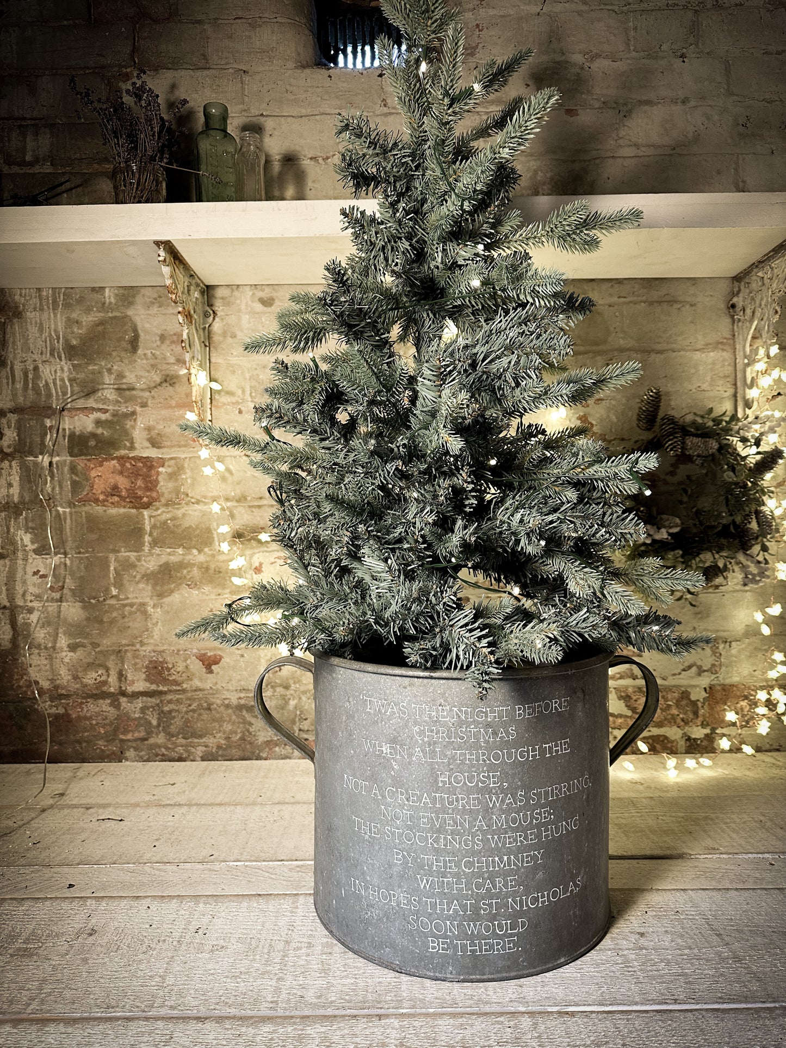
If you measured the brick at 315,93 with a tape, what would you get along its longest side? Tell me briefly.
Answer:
close to 0.19 meters
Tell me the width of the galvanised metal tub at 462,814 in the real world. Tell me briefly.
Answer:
It's about 0.34 meters across.
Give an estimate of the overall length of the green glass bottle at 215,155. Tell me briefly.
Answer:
It comes to about 0.13 meters.
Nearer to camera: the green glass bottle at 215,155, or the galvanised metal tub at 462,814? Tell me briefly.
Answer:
The galvanised metal tub is nearer.
